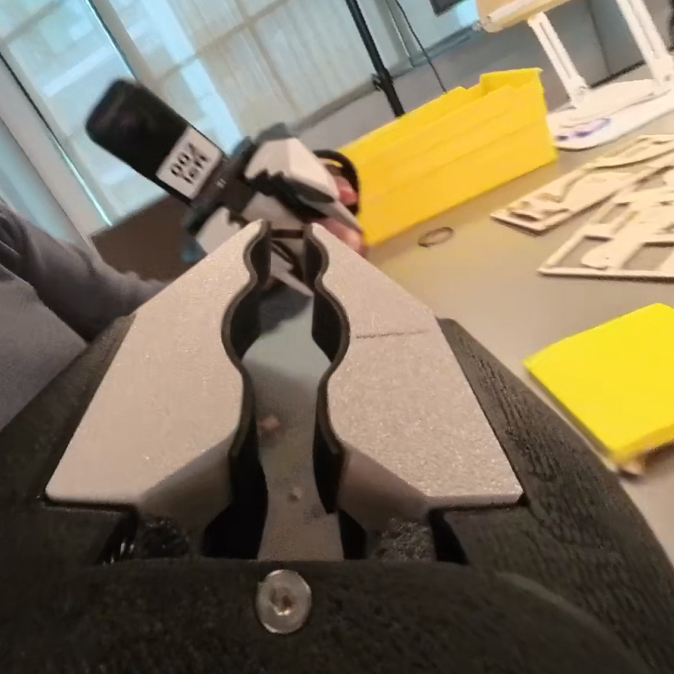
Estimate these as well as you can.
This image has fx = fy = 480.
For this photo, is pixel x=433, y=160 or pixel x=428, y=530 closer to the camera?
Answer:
Pixel x=428, y=530
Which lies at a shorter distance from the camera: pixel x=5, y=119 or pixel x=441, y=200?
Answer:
Pixel x=441, y=200
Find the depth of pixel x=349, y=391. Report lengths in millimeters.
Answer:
About 83 millimetres
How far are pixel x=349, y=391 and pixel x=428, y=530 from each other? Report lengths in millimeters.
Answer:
About 24 millimetres
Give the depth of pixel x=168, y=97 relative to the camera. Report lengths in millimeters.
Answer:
About 2773 millimetres
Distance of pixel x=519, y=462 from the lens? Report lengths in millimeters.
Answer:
About 75 millimetres
